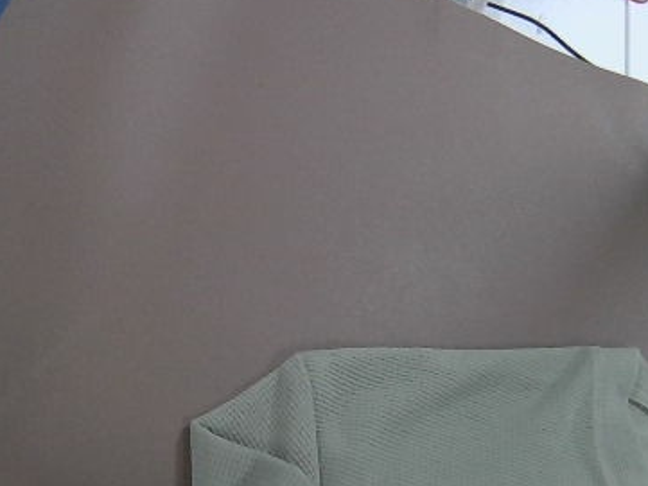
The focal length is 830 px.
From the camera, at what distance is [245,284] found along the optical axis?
333 mm

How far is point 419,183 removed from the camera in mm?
400

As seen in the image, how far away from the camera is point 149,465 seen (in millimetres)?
279

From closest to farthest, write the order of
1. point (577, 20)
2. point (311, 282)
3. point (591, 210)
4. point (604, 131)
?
1. point (311, 282)
2. point (591, 210)
3. point (604, 131)
4. point (577, 20)

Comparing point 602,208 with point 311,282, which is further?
point 602,208

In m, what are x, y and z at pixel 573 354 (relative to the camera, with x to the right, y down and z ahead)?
(0.111, 0.050, 0.381)

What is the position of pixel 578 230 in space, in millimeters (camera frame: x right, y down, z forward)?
(124, -5, 425)

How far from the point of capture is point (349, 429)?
315 millimetres

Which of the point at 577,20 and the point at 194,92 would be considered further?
the point at 577,20

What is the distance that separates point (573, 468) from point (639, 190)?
0.570 ft

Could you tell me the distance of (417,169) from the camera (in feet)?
1.325

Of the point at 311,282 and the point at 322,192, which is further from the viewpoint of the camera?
the point at 322,192

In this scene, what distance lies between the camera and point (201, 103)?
0.372 metres

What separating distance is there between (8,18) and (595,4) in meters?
0.528

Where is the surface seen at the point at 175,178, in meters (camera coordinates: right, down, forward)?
(-0.062, -0.027, 0.346)

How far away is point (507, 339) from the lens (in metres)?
0.372

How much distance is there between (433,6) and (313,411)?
25.5cm

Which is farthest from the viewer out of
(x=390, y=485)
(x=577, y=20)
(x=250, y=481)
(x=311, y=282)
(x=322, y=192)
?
(x=577, y=20)

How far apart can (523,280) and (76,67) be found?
0.722 ft

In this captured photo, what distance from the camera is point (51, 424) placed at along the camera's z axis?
0.272 metres

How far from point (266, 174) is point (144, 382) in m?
0.115

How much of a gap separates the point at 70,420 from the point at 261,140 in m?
0.156

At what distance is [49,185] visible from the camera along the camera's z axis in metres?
0.320
